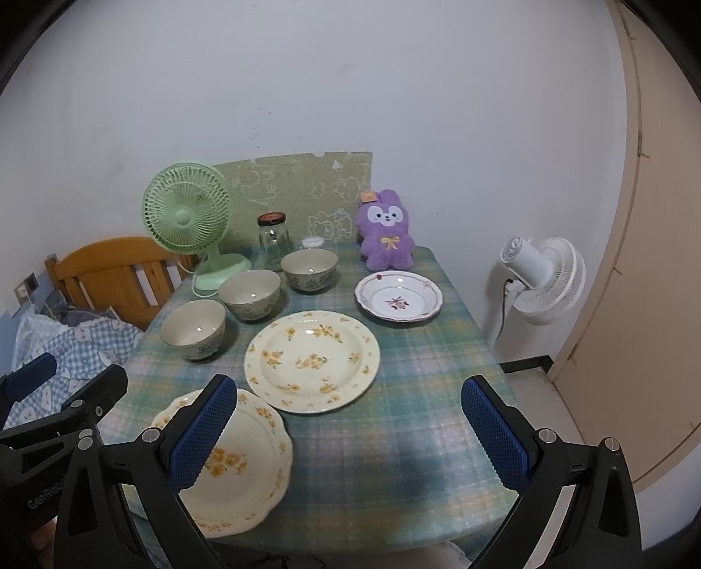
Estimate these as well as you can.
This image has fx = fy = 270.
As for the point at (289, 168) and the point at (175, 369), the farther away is the point at (289, 168).
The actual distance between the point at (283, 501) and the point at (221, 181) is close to 561 millimetres.
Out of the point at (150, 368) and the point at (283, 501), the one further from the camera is the point at (150, 368).
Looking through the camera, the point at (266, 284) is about 535 millimetres away.
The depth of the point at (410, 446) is 294 millimetres.
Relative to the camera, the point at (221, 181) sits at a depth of 485 millimetres.
